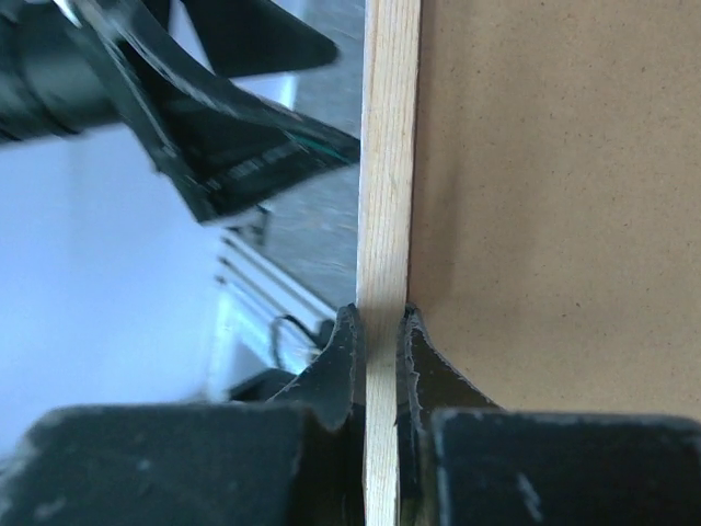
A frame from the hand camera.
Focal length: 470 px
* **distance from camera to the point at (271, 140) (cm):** 21
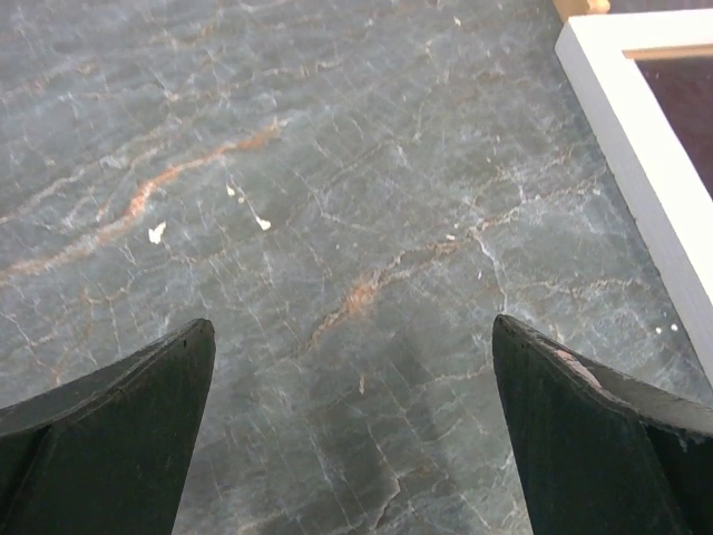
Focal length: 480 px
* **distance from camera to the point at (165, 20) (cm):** 28
